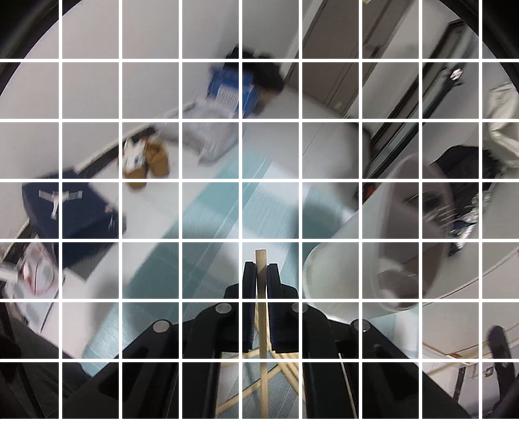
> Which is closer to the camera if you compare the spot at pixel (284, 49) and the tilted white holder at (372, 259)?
the tilted white holder at (372, 259)
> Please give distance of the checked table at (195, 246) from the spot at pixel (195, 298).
0.059 metres
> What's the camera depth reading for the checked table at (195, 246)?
0.214 metres
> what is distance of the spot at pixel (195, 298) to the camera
0.184 metres
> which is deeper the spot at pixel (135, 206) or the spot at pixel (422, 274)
the spot at pixel (135, 206)
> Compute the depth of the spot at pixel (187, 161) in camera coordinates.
0.856 metres
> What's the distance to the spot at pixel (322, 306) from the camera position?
0.194 metres
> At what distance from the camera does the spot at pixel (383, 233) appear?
0.124 metres
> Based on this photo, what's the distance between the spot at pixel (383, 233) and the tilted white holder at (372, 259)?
0.020 metres
